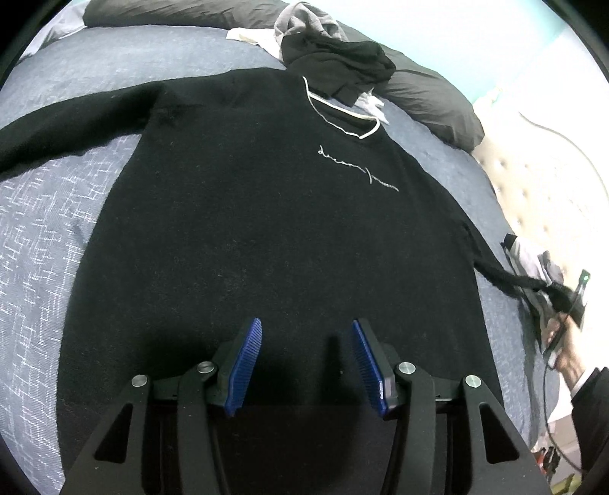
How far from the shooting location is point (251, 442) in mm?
100

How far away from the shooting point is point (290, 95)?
273 millimetres

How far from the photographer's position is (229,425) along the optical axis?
101 millimetres

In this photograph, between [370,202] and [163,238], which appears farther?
[370,202]

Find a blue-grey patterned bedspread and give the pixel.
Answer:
[50, 229]

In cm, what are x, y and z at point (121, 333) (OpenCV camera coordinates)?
(-10.5, 4.3, 9.4)

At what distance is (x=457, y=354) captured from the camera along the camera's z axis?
0.216 meters

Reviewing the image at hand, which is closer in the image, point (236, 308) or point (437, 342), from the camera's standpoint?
point (236, 308)

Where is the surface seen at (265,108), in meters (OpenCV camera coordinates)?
(-0.051, -0.180, 0.235)

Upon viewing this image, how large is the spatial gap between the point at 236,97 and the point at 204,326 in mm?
249

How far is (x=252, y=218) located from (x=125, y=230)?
9.6cm

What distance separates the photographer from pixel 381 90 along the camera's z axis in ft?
2.442

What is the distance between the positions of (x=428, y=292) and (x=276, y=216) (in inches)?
7.28

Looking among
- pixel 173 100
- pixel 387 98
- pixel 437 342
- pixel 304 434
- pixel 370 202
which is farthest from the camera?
pixel 387 98

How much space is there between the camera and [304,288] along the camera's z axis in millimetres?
170

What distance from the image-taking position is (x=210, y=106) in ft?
0.629

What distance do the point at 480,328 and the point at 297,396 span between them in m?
0.291

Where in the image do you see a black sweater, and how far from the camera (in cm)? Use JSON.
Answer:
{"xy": [267, 229], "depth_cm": 17.7}

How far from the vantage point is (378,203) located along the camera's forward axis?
0.895ft
